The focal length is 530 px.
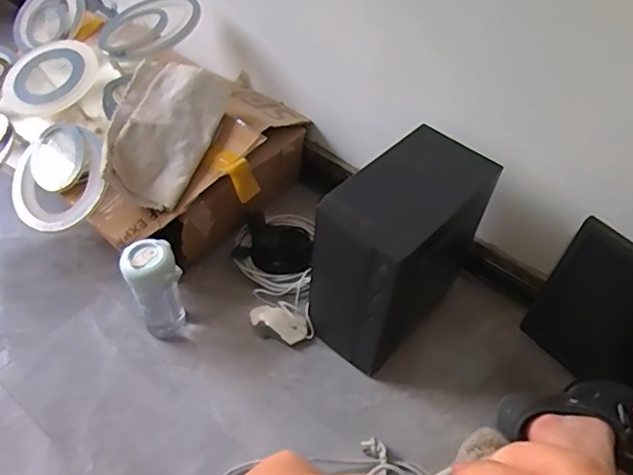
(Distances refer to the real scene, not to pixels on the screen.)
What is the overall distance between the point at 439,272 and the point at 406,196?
0.591ft

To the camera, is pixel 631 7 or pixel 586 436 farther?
pixel 631 7

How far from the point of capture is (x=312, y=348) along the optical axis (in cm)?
100.4

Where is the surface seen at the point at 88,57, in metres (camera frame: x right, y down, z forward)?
(-0.436, -0.344, 1.012)

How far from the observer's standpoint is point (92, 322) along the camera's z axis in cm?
102.4

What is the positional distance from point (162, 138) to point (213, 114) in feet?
0.397

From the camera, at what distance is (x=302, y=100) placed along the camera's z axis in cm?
121.4

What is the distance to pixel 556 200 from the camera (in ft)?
3.309

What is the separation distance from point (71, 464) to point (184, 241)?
41.6 cm

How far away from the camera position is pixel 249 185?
3.306 ft

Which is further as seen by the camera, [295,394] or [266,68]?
[266,68]

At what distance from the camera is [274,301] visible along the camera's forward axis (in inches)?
40.68

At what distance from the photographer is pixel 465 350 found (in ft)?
3.398

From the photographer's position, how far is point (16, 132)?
100.6cm

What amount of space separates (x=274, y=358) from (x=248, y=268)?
19.8 centimetres

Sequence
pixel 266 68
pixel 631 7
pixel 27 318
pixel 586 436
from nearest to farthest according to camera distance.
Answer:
pixel 586 436
pixel 631 7
pixel 27 318
pixel 266 68

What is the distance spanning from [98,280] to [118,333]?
126mm

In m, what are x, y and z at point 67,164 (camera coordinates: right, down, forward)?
(-0.454, -0.133, 0.966)

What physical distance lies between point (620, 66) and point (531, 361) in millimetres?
546

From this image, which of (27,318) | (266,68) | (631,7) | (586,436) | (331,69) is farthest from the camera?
(266,68)

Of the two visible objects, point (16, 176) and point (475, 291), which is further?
point (475, 291)

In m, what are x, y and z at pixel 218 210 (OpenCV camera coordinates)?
(-0.192, -0.053, 1.031)

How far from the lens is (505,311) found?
1042mm
